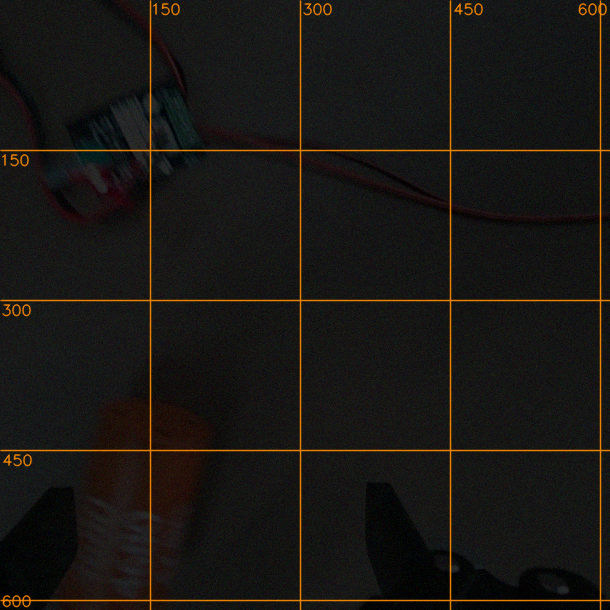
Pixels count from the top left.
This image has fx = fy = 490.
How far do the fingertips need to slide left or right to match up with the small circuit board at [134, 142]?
left by 38mm
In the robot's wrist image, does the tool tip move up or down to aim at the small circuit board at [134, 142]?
up
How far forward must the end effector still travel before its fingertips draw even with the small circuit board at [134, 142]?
roughly 43mm
